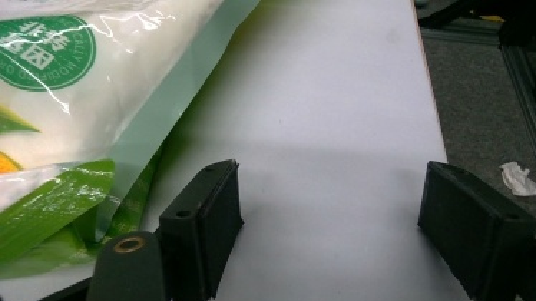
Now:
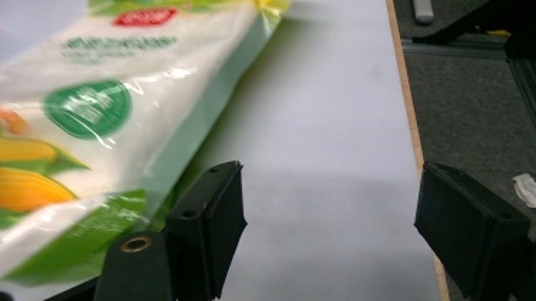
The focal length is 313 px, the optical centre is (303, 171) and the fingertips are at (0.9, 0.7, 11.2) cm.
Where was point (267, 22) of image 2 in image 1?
out of view
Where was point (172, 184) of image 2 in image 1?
[151, 155]
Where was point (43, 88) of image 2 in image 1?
out of view
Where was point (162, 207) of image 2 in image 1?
[138, 183]
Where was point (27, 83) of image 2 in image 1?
out of view
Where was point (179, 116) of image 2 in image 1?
[161, 70]
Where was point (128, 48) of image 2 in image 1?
out of view
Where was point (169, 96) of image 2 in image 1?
[148, 43]
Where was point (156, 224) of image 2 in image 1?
[131, 206]
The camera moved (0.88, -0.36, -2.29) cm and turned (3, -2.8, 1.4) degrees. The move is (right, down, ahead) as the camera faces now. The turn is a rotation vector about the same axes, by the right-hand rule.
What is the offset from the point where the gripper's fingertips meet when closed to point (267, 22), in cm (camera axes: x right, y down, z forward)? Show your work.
Match in image 1: out of view, so can't triangulate
Depth by eye ≈ 15.5 cm
Right of the camera = (x - centre x) × depth / focal length = (267 - 303) × 15.5 / 313 = -1.8 cm
Down from the camera = (y - centre y) × depth / focal length = (22 - 171) × 15.5 / 313 = -7.4 cm
Offset = (right, down, depth) - fingertips = (-1.8, -7.4, 15.5) - (0.9, 0.7, 11.2) = (-2.7, -8.1, 4.3) cm
Would the fingertips close on that exact spot? no
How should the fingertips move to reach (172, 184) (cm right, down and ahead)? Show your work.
Match in image 1: (151, 155)
Lens distortion: small
Corrected for the turn = (151, 155) rotated by (-3, 2.8, -1.4) degrees = (169, 175)
Disparity in y = 175 - 184 = -9 px, too small to triangulate
Depth by eye ≈ 12.0 cm
Right of the camera = (x - centre x) × depth / focal length = (172 - 303) × 12.0 / 313 = -5.0 cm
Down from the camera = (y - centre y) × depth / focal length = (184 - 171) × 12.0 / 313 = 0.5 cm
Offset = (right, down, depth) - fingertips = (-5.0, 0.5, 12.0) - (0.9, 0.7, 11.2) = (-5.9, -0.2, 0.8) cm
Would the fingertips close on that exact spot? no
